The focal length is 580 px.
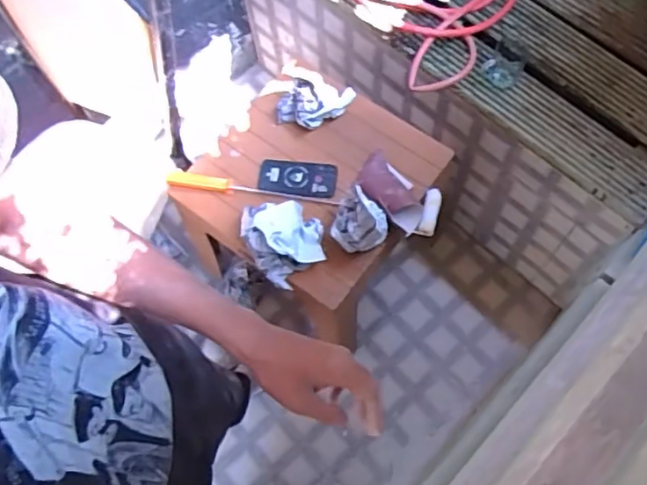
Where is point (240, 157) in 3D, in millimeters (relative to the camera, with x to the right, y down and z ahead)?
(-182, -188, 1298)

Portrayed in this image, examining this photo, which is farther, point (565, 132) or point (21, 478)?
point (565, 132)

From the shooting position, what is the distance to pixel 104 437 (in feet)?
1.497

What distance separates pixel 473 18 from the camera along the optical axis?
1.327 m

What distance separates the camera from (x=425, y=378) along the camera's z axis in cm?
159.1

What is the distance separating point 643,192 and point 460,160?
0.433 metres

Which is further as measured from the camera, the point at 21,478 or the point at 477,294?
the point at 477,294

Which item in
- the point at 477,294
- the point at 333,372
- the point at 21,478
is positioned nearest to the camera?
the point at 21,478

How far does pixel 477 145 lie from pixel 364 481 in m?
0.888

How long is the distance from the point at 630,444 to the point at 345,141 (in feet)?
3.205

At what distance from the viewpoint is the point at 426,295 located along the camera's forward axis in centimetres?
164.7

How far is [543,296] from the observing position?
5.348 ft

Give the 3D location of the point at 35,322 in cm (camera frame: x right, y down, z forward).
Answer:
(-17.4, 4.8, 36.5)

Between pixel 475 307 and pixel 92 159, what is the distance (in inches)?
41.56

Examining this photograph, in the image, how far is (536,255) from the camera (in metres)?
1.518

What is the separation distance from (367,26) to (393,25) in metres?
0.079

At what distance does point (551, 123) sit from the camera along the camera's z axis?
4.031 ft

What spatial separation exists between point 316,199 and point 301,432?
649 mm

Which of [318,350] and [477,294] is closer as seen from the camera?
[318,350]

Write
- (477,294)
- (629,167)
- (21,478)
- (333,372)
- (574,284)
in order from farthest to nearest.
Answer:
(477,294)
(574,284)
(629,167)
(333,372)
(21,478)

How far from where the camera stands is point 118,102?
122.8 centimetres

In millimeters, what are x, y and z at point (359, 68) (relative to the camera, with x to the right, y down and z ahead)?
(95, -462, 1530)

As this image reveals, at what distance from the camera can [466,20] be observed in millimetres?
1323
